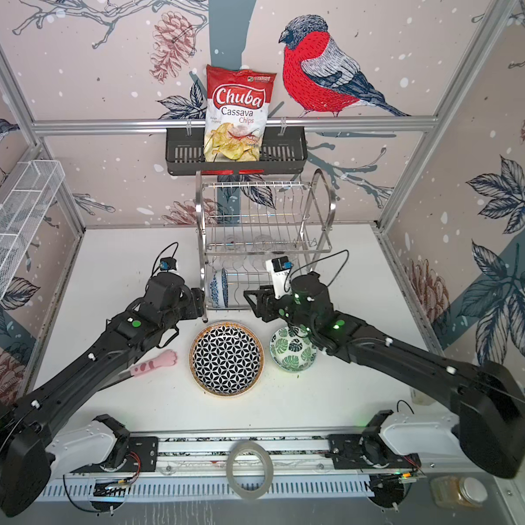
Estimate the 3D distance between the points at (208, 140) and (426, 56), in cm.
61.0
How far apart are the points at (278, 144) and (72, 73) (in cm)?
61.0
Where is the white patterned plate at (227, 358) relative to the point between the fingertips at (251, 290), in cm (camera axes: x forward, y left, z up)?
5.8, 6.1, -19.5
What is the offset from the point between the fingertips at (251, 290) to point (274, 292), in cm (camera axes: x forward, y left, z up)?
-10.1, -4.0, 0.7
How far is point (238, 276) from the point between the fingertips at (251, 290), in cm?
20.3
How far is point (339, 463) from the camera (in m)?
0.725
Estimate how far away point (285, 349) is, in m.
0.878
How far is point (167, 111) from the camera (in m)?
0.949
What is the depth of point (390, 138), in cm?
100.3
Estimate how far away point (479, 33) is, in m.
0.775
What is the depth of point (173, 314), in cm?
66.4
